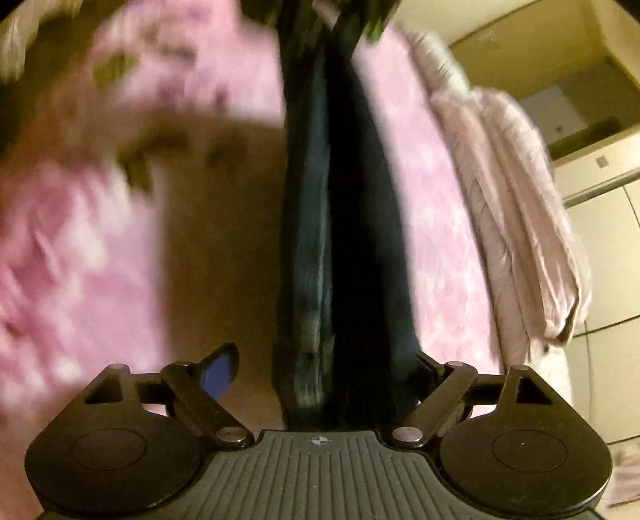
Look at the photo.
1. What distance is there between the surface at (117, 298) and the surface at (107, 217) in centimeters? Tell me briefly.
roughly 5.8 cm
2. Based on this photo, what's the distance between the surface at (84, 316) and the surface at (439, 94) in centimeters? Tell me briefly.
approx 84.3 cm
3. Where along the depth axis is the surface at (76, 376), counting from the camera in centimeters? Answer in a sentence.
The depth is 12.9 cm.
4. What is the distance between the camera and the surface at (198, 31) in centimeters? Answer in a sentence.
That's 26.9 cm.
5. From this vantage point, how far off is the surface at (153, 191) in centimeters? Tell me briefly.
19.5 cm.
